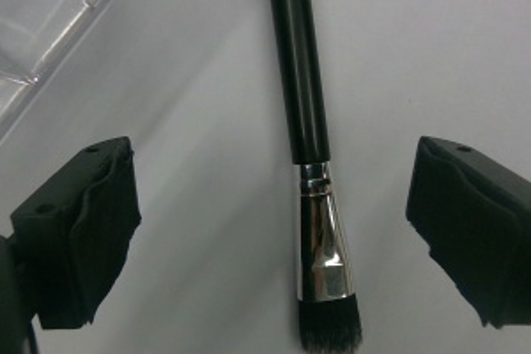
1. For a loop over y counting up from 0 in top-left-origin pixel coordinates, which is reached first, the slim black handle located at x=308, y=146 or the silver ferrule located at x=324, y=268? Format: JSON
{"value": "the slim black handle"}
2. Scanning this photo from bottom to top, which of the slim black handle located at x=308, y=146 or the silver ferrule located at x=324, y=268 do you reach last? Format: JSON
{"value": "the slim black handle"}
